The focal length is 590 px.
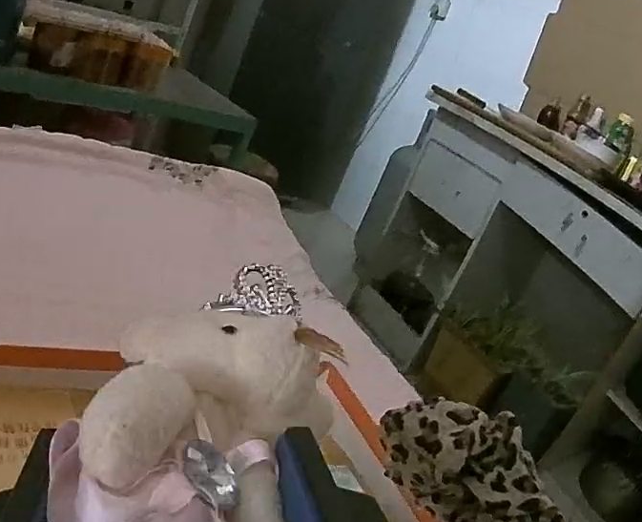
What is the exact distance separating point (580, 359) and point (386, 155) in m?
1.384

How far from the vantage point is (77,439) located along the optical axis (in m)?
0.094

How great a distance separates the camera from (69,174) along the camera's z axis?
607mm

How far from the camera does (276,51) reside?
7.289ft

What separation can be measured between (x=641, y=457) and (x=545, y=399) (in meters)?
0.303

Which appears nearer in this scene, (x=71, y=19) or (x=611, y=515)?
(x=71, y=19)

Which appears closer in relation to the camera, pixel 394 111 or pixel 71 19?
pixel 71 19

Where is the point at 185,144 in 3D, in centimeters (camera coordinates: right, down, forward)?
(-54.2, -48.0, 232.3)

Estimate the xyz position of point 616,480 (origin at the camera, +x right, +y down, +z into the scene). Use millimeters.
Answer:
(740, 494, 1212)

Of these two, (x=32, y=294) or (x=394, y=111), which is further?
(x=394, y=111)

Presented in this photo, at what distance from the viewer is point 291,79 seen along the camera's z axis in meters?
2.328

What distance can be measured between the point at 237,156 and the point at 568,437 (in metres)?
1.035

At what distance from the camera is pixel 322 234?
246.7 centimetres

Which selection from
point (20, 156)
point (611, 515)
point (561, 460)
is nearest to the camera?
point (20, 156)

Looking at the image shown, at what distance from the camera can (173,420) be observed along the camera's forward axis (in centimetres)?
10.1

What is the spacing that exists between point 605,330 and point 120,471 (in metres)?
1.539

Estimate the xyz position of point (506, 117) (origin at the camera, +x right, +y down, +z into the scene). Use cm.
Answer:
(50.8, -37.6, 148.7)

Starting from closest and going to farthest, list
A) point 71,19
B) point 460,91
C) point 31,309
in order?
1. point 31,309
2. point 71,19
3. point 460,91

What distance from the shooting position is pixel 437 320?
160.0 centimetres

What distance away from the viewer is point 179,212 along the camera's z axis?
2.101 ft

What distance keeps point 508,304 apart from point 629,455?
0.597 meters

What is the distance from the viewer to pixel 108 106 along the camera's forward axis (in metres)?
1.083

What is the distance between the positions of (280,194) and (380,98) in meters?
0.637
